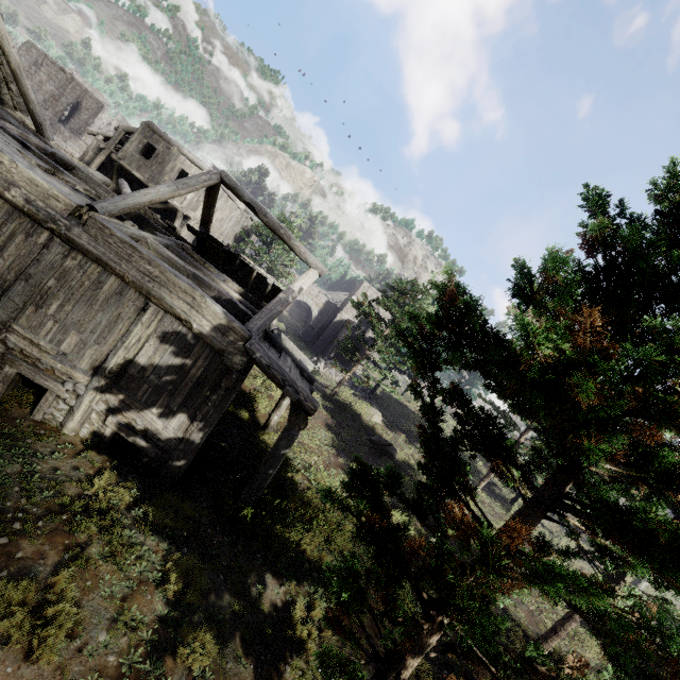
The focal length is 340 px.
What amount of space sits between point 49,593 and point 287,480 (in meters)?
6.65

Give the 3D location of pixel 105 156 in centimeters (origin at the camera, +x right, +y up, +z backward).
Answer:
(-1582, 1237, -2295)

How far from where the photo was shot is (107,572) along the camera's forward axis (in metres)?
5.59

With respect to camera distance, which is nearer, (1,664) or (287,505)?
(1,664)

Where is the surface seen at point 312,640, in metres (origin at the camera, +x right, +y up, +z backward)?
(-0.53, -5.92, -6.71)

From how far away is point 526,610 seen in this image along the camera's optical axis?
520 inches

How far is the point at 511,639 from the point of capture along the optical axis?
1077 cm

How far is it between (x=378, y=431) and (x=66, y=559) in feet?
58.1

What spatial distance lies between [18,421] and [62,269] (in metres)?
3.45

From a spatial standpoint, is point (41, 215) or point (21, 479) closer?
point (21, 479)

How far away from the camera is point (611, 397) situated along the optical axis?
98.8 inches

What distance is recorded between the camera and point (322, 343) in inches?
1512

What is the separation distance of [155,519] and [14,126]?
12051mm

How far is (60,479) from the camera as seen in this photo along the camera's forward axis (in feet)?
22.1

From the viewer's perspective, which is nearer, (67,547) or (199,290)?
(67,547)

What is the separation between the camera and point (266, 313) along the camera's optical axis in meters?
9.27

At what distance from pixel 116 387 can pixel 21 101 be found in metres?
15.2

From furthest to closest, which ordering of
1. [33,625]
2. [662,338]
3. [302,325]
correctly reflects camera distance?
[302,325] > [33,625] > [662,338]

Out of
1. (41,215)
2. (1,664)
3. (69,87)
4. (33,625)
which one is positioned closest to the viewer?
(1,664)

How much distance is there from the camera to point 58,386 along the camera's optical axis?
7684 millimetres

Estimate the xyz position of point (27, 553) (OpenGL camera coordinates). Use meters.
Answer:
(-4.71, -3.21, -5.12)

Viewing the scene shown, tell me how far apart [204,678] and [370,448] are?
13.8 metres

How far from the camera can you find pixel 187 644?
17.9 feet
